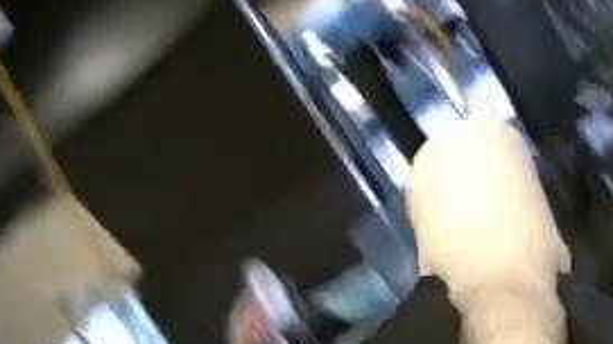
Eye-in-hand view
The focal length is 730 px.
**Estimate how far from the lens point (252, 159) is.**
12.3 ft

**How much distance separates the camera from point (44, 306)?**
14.2 ft

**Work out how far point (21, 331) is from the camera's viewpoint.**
14.4 ft

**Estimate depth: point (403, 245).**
11.7 ft

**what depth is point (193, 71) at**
12.4 ft

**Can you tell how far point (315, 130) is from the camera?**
11.8 ft

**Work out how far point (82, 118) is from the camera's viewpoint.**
13.2 ft

